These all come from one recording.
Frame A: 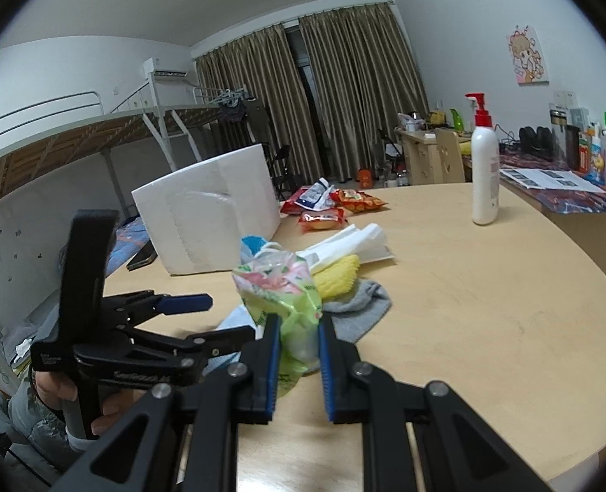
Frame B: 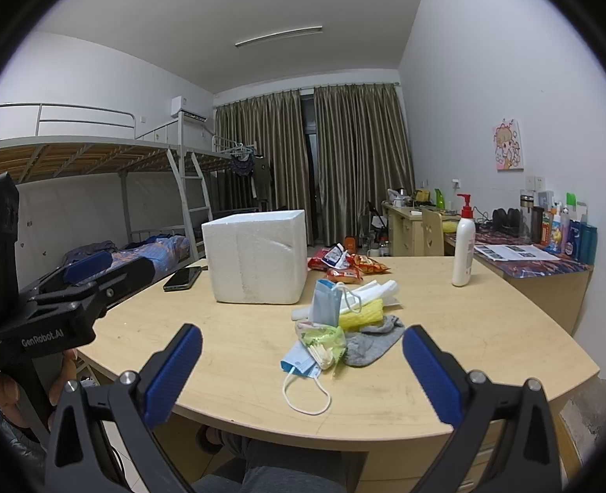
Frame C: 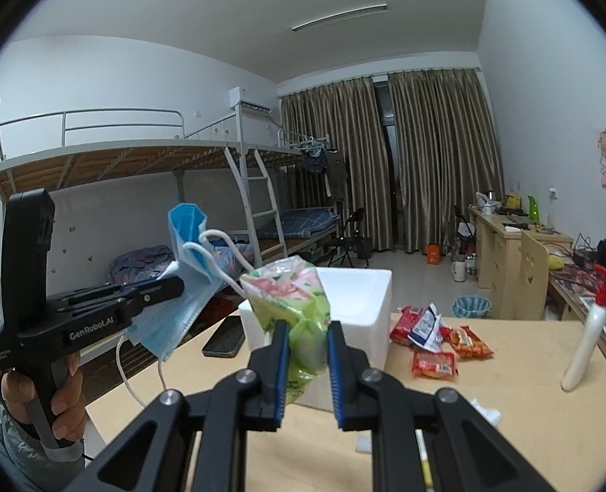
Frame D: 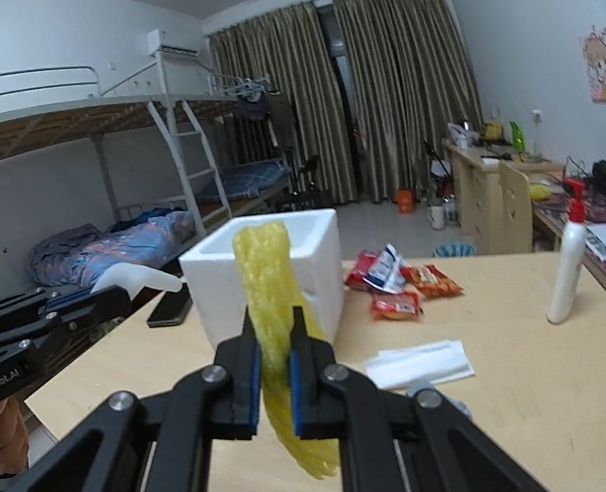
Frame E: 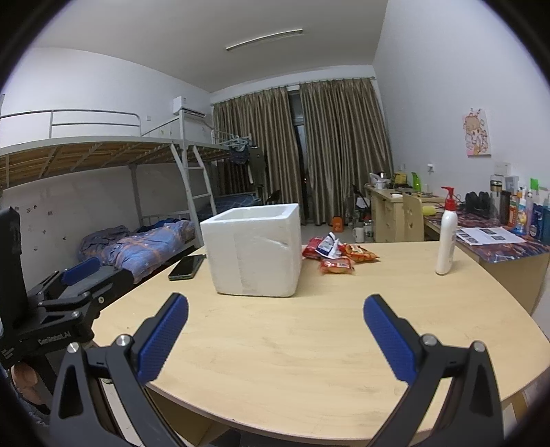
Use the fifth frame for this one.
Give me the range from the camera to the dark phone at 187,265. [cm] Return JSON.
{"result_cm": 58.8}
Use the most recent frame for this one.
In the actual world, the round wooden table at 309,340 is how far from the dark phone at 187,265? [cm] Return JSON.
{"result_cm": 44.3}
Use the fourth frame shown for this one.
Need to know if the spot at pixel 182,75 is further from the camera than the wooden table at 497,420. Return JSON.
{"result": true}
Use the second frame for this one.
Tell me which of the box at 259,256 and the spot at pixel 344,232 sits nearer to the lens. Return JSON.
{"result": "box at 259,256"}
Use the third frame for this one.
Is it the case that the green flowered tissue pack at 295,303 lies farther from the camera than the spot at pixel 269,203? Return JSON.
{"result": false}
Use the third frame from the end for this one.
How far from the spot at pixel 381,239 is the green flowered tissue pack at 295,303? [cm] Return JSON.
{"result_cm": 376.9}
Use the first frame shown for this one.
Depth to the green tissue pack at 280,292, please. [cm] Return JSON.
{"result_cm": 11.9}
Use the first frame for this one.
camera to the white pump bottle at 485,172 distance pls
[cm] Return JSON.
{"result_cm": 27.8}
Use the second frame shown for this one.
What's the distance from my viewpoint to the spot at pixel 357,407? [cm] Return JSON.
{"result_cm": 19.5}
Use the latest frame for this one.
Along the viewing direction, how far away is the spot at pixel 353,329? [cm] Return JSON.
{"result_cm": 28.8}
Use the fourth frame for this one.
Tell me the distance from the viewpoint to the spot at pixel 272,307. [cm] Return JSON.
{"result_cm": 9.3}
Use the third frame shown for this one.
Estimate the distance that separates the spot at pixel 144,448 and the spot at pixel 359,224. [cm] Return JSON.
{"result_cm": 353.4}
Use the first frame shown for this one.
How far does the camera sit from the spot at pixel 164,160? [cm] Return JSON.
{"result_cm": 283.9}
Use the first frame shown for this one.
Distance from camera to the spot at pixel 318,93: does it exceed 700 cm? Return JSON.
{"result": false}
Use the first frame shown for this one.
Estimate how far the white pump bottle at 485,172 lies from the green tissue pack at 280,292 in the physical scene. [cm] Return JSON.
{"result_cm": 33.8}
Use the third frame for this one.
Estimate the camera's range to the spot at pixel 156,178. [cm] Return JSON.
{"result_cm": 225.0}
